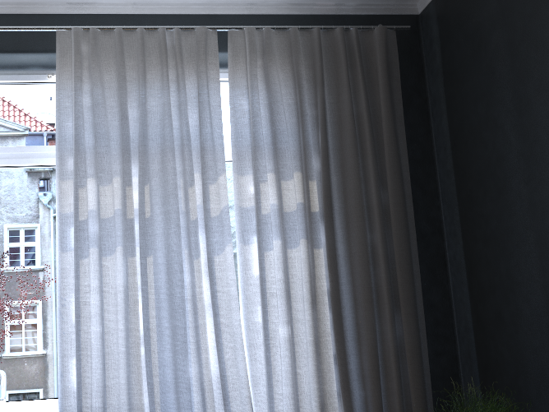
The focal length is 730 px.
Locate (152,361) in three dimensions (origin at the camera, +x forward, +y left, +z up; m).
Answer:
(3.41, 0.58, -0.73)

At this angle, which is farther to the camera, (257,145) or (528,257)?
(257,145)

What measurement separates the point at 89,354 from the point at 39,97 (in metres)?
1.51

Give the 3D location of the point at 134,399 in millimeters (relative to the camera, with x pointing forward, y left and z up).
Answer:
(3364, 653, -901)

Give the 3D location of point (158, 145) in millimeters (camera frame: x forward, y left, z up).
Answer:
(3669, 591, 309)

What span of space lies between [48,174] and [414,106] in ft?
6.81

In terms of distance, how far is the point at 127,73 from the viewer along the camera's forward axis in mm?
3709

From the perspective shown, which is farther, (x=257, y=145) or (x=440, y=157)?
(x=440, y=157)

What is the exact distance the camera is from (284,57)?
12.8 ft

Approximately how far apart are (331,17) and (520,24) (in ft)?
4.00

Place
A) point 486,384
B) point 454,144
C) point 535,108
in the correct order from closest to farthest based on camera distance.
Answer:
point 535,108 → point 486,384 → point 454,144

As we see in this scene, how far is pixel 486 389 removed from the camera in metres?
3.67

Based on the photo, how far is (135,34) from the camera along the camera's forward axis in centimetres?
375

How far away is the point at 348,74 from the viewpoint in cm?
390

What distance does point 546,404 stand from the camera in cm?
318

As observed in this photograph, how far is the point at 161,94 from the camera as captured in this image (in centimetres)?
371

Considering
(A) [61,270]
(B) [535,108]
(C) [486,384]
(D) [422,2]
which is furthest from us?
(D) [422,2]

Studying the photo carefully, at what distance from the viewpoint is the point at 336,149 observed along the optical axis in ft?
12.7

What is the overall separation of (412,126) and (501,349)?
51.9 inches

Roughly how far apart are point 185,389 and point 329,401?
0.70 meters

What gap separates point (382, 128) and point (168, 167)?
1166mm

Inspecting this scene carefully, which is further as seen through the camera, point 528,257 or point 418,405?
point 418,405

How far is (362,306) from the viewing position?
3.68 m
